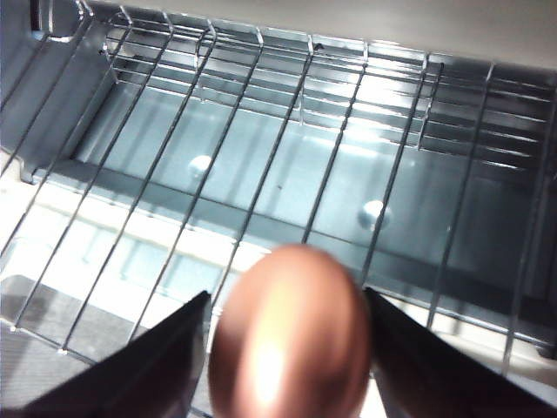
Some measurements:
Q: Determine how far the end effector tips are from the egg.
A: 0.029 m from the fingertips.
